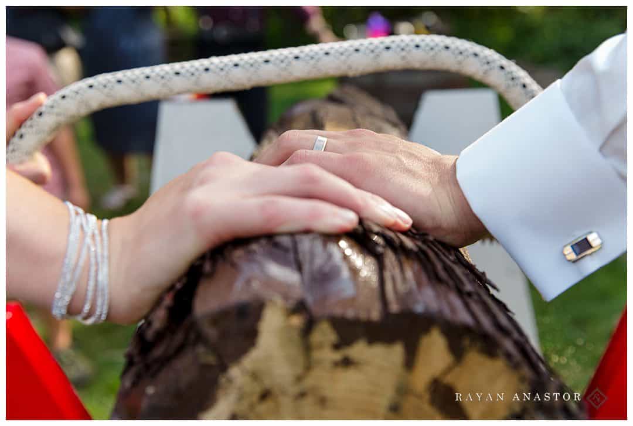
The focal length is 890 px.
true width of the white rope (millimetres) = 21
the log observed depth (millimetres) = 407
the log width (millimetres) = 178
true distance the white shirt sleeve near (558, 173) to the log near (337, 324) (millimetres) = 177
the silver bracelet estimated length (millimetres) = 57
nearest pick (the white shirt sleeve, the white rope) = white shirt sleeve
